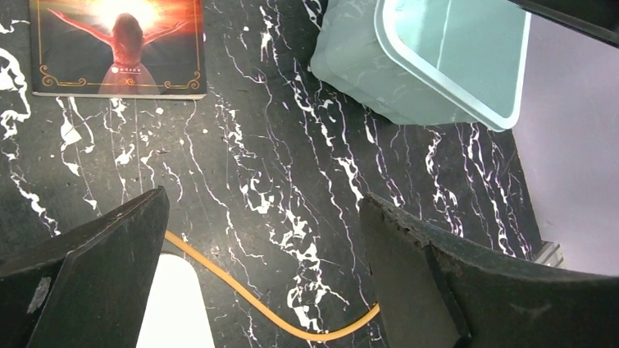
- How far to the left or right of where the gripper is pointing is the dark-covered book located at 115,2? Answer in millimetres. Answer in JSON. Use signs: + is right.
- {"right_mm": -134}
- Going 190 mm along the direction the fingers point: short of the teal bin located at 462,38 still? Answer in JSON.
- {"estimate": true}
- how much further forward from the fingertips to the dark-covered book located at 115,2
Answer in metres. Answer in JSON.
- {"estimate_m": 0.225}
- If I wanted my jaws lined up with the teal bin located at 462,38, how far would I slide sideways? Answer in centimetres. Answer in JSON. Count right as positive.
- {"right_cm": 26.3}
